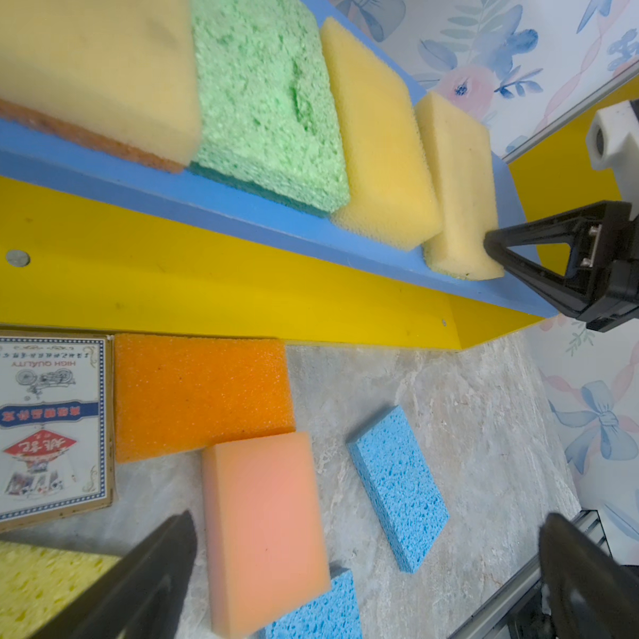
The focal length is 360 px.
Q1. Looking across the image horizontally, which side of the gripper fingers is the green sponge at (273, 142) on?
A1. left

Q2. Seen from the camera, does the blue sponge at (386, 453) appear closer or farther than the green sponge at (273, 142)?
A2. farther

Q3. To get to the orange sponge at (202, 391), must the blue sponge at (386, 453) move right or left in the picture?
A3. left

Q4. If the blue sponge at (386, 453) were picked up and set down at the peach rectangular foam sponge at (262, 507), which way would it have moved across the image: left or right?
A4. left

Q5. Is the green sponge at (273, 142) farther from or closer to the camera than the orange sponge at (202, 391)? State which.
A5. closer

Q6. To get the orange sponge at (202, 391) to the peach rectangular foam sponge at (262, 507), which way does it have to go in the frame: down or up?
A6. down

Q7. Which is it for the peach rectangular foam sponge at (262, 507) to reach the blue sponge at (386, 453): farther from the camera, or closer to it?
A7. farther

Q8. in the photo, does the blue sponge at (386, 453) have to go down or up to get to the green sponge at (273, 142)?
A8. up

